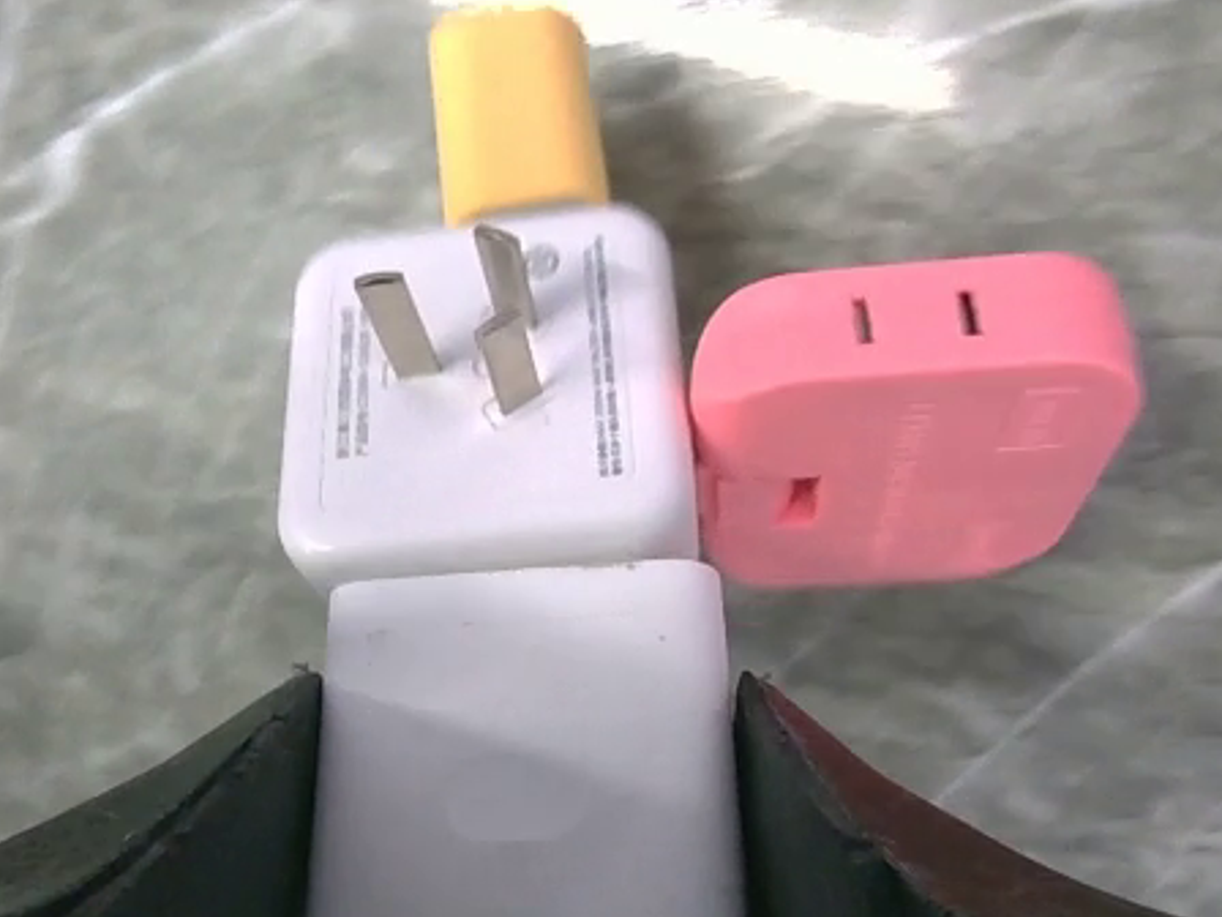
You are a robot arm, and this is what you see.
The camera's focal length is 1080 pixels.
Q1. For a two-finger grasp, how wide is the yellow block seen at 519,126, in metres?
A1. 0.024 m

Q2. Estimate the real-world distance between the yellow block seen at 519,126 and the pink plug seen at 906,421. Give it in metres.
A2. 0.074 m

